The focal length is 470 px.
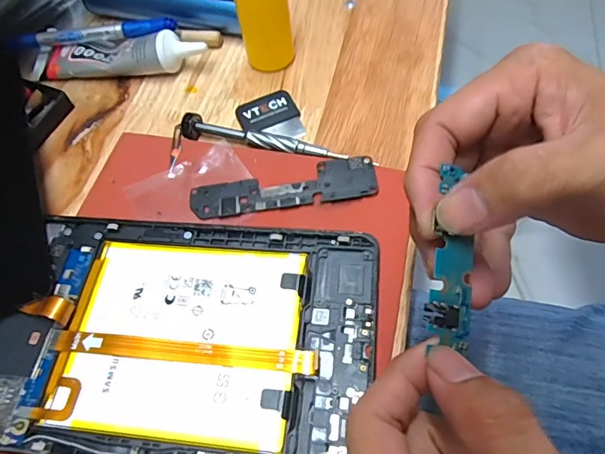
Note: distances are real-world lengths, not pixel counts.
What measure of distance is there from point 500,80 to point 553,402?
0.210 meters

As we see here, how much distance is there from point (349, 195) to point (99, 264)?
0.145 metres

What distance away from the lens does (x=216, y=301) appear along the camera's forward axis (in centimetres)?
24.2

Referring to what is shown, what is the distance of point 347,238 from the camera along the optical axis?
0.250 metres

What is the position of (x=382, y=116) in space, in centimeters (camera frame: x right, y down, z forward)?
(5.3, -7.3, 31.3)

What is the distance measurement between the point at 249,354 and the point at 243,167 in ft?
0.381

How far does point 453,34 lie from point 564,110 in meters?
1.470

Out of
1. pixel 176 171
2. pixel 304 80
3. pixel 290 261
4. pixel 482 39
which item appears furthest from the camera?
pixel 482 39

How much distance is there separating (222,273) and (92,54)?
0.720 feet

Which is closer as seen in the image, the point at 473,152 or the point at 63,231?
the point at 473,152

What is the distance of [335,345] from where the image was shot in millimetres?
225

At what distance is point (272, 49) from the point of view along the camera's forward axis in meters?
0.331

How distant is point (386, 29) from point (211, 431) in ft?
0.993

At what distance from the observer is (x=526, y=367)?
0.952 ft

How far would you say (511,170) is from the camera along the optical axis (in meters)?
0.152

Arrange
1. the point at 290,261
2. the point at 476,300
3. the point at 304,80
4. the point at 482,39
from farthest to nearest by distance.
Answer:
the point at 482,39 > the point at 304,80 > the point at 290,261 > the point at 476,300

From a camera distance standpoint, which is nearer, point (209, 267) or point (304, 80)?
point (209, 267)

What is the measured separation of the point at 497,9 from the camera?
147.6cm

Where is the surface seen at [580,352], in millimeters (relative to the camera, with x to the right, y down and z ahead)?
(177, 80, 298)

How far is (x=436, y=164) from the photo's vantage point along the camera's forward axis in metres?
0.180

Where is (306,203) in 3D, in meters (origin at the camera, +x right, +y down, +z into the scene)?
(0.002, -0.014, 0.270)

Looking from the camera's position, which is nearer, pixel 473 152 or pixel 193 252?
pixel 473 152

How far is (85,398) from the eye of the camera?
0.723 feet
